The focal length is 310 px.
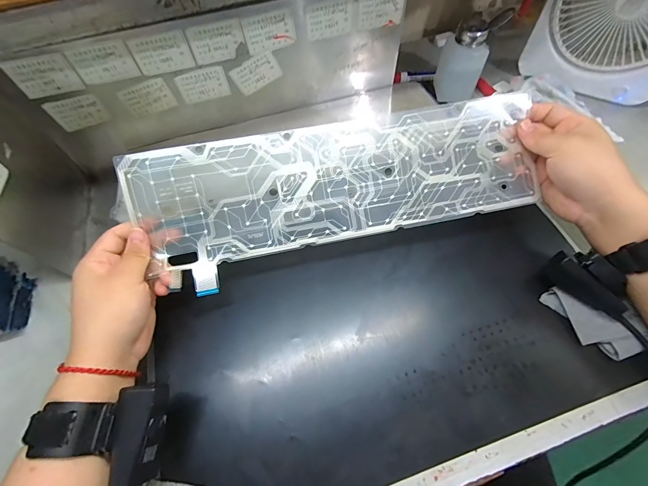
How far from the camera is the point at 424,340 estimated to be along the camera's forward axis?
0.314 meters

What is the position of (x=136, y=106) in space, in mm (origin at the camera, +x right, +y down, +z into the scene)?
(-236, -172, 385)

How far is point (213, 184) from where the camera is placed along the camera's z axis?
0.312 meters

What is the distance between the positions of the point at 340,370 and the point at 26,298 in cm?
37.0

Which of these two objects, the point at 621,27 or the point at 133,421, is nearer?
the point at 133,421

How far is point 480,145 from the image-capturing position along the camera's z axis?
340 millimetres

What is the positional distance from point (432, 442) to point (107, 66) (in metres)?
0.508

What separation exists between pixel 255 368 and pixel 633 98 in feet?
2.134

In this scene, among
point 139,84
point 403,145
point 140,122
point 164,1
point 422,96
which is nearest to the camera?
point 164,1

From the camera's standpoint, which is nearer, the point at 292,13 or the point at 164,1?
the point at 164,1

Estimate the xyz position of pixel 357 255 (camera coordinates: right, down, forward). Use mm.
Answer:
(39, 14, 352)

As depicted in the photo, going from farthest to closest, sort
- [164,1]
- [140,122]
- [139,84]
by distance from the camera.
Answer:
[140,122]
[139,84]
[164,1]

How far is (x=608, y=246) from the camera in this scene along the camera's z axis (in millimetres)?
294

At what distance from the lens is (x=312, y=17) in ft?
1.173

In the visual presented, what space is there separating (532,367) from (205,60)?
1.593 feet

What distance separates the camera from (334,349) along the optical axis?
314mm

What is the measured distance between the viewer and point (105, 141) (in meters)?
0.416

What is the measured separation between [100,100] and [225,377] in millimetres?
357

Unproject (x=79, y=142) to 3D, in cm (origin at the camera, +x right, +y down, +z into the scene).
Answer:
(-32.9, -13.5, 41.1)

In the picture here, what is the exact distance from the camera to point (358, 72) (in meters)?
0.436

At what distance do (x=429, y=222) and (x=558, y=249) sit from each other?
16.8cm

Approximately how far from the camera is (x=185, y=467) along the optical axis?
0.272m

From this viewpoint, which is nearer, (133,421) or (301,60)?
(133,421)
